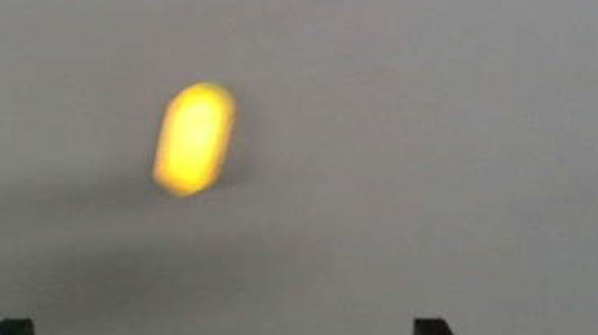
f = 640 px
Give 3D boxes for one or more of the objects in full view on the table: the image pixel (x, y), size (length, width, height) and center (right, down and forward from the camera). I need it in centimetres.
1. yellow capsule-shaped object: [195, 133]; [8.4, 5.1, 4.0]; [-7.9, -2.1, 48.2] cm

